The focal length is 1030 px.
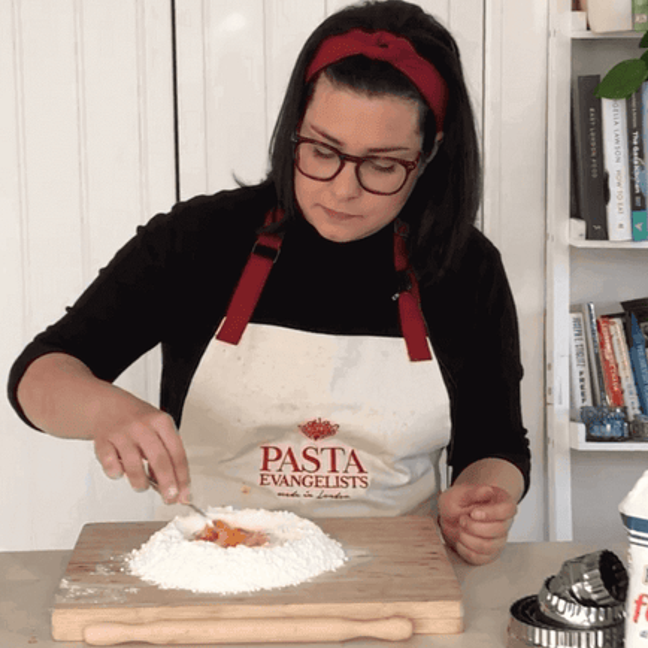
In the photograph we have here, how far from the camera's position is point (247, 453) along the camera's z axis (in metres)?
1.72

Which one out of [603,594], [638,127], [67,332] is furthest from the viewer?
[638,127]

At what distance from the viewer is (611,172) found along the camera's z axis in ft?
7.81

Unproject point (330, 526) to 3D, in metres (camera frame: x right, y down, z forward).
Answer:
(0.01, 0.27, 1.39)

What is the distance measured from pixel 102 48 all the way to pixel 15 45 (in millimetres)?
203

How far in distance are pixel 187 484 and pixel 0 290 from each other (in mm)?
1410

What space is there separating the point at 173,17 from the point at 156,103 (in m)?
0.21

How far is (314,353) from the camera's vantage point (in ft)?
5.63

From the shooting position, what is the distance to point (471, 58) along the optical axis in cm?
245

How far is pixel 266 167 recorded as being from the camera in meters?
2.41

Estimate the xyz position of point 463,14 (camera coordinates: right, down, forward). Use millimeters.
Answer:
(328, -729, 2436)

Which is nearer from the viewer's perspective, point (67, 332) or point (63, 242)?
point (67, 332)

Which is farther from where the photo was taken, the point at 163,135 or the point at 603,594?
the point at 163,135

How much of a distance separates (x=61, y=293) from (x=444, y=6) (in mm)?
1137

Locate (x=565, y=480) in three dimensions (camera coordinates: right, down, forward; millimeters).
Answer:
(583, 377, 2526)

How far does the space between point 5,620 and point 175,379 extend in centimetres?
66

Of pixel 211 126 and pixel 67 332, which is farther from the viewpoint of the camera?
pixel 211 126

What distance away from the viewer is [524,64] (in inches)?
96.1

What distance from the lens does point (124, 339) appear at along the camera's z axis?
1685 mm

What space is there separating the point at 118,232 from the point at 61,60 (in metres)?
0.42

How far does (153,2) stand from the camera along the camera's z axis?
240 centimetres

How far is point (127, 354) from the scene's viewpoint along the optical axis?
170 cm

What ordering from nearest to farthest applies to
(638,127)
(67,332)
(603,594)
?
(603,594) → (67,332) → (638,127)
